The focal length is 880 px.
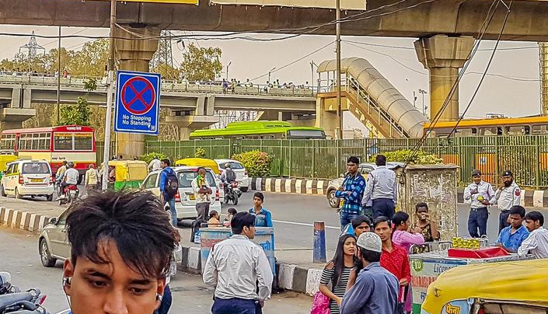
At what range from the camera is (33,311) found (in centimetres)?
686

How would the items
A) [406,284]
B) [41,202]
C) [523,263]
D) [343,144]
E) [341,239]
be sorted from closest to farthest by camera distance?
[523,263] → [341,239] → [406,284] → [41,202] → [343,144]

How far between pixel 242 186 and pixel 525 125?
41.8 feet

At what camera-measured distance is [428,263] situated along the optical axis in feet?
31.7

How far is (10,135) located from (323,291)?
49617mm

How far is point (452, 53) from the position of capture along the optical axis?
43.5 meters

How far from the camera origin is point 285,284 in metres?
14.7

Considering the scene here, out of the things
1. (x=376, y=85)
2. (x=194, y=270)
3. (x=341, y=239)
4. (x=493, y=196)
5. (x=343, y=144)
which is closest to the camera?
(x=341, y=239)

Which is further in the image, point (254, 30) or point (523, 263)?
point (254, 30)

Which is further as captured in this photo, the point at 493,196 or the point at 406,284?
the point at 493,196

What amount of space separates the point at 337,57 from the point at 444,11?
777 centimetres

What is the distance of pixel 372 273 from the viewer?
649cm

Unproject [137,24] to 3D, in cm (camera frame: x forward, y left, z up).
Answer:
(3958, 615, 598)

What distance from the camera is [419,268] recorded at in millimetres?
9784

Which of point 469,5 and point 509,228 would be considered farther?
point 469,5

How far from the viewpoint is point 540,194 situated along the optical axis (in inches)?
1186

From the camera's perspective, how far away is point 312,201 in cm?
3443

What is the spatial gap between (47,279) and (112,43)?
8948mm

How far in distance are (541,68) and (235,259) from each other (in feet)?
185

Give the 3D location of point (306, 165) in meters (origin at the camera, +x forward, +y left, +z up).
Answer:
(43.17, -1.51, -0.44)

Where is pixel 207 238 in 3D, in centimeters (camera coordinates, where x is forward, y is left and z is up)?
(1437, 110, -132)

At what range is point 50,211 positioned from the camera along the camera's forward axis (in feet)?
87.7

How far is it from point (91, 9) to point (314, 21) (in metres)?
10.2
